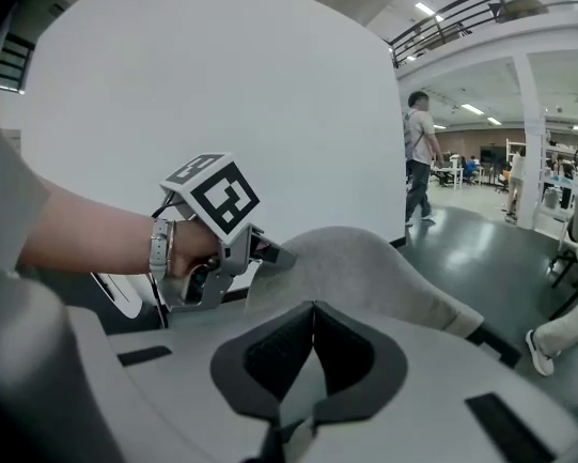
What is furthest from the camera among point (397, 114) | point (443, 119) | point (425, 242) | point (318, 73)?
point (443, 119)

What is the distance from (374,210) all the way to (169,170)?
5.303ft

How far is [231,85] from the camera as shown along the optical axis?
31.19 inches

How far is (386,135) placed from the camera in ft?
3.628

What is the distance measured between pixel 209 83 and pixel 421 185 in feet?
7.719

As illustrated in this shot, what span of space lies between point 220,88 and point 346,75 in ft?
3.039

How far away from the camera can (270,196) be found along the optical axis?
111.5 cm

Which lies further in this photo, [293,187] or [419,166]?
[419,166]

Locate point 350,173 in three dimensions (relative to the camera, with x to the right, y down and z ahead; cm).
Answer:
(48.4, -45.8, 117.1)

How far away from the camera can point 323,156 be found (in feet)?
3.561

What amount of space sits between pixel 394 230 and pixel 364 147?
0.906m

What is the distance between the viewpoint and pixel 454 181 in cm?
376.6

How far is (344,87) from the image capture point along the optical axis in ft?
2.995

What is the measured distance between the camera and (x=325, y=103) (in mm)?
943

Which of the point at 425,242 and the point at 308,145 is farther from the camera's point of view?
the point at 425,242

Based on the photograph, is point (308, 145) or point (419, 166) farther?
point (419, 166)

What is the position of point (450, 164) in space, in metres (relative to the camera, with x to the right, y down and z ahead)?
(5.560, -2.325, 3.714)

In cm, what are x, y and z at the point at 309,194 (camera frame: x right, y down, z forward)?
(14.7, -27.6, 116.7)

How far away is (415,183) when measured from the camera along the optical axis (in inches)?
63.60

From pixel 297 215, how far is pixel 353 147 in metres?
0.693

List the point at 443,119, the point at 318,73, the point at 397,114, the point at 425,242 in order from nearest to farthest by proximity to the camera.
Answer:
the point at 318,73
the point at 397,114
the point at 425,242
the point at 443,119

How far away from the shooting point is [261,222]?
3.847 ft

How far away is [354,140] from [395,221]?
91.9 cm
